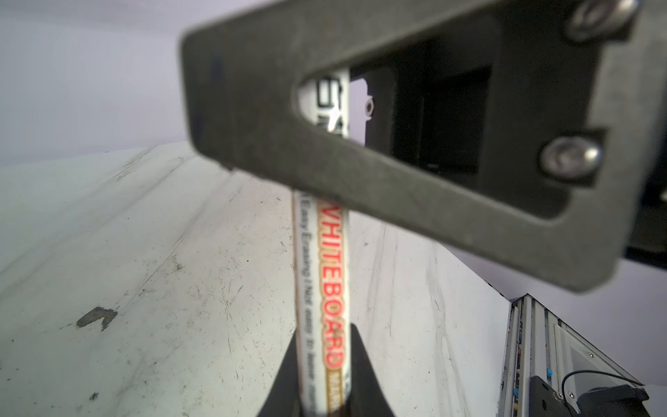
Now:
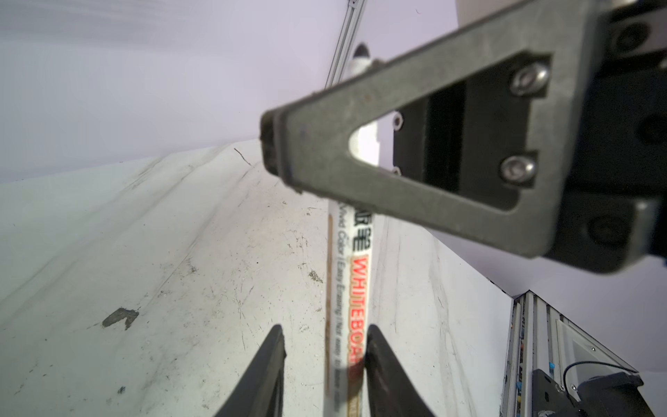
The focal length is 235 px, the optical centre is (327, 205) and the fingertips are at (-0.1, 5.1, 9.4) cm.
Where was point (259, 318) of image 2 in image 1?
[247, 319]
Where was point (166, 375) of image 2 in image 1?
[144, 380]
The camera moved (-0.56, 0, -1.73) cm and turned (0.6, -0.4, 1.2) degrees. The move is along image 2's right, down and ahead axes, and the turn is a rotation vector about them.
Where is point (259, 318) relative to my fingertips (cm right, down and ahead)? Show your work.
Same point in image 1: (247, 319)
Lens distortion: small
Without the rotation = (247, 319) rotated by (-0.6, 0.4, -1.2) degrees = (251, 323)
Parallax in x = 251 - 259 = -8 px, too small to triangulate
Estimated depth ≈ 32.7 cm
Right of the camera ≈ -9.4 cm
Down from the camera ≈ 14.7 cm
Offset = (right, down, depth) - fingertips = (-9.4, 14.7, 32.7) - (-0.1, 5.1, 9.4) = (-9.3, 9.6, 23.3) cm
Between the fingers? no
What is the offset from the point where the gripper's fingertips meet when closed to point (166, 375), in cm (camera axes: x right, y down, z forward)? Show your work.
Same point in image 1: (144, 380)
Lens distortion: small
Without the rotation = (144, 380) rotated by (-0.6, 0.4, -1.2) degrees = (149, 387)
Parallax in x = 149 - 166 = -17 px
Pixels from centre = 149 - 327 = -178 px
Depth = (focal length · move right - pixels from centre · move ahead) / parallax = (235 · (-0.56) - (-178) · (-1.73)) / (-17) = (-131.6 - 307.94) / (-17) = -439.54 / (-17) = 25.9 cm
Right of the camera ≈ -17.8 cm
Down from the camera ≈ 17.6 cm
Offset = (right, down, depth) - fingertips = (-17.8, 17.6, 25.9) - (-0.1, 5.1, 9.4) = (-17.7, 12.5, 16.5) cm
Between the fingers? no
